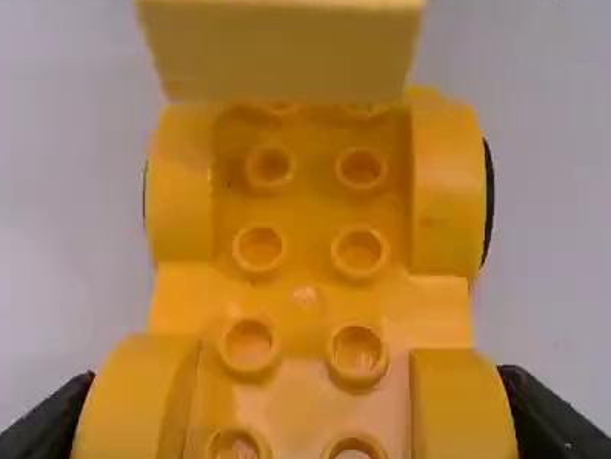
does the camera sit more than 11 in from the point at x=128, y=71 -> no
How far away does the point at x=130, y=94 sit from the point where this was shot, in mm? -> Close to 147 mm.
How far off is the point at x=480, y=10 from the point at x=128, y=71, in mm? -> My estimate is 95 mm.
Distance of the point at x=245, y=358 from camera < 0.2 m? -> yes
